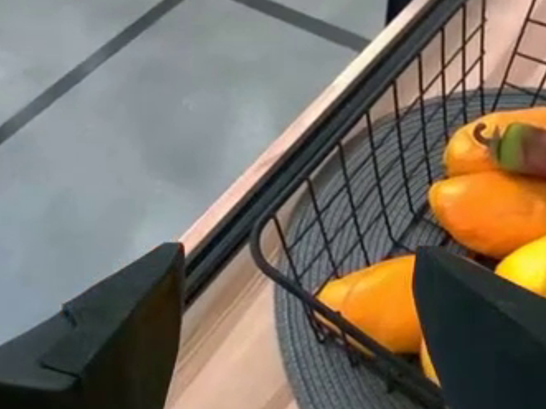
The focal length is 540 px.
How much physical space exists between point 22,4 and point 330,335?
7.366 feet

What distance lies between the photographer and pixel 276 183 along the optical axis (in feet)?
1.33

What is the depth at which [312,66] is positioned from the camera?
1692 mm

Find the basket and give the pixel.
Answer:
(423,206)

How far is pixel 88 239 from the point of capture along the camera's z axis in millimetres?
1430

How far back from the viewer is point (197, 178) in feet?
4.92

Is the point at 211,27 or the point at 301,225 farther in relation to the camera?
the point at 211,27

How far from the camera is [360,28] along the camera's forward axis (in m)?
1.77

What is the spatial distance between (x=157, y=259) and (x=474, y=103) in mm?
407

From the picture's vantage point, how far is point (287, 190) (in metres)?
0.36

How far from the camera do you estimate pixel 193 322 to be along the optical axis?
369 millimetres

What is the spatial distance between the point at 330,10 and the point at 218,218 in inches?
63.97

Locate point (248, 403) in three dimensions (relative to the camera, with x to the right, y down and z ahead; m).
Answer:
(-0.016, 0.123, 0.336)

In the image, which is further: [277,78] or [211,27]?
[211,27]

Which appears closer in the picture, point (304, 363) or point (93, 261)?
point (304, 363)

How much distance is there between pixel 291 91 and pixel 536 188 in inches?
53.26

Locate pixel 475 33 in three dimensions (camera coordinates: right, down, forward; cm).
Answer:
(19.0, -16.0, 49.5)

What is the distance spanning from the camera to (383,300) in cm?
31.0
